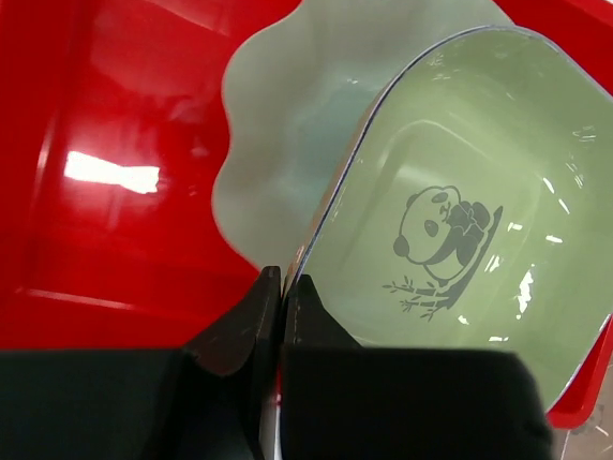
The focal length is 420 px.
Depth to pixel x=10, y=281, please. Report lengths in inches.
Looks like 9.6 in.
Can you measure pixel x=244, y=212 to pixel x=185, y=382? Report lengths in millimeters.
Around 194 mm, point to point.
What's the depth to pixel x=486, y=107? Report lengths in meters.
About 0.177 m from the camera.
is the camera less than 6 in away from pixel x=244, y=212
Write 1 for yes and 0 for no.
0
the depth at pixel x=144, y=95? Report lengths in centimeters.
26.1 cm or so.
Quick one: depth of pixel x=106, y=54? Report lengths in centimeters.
It's about 25.1 cm away.
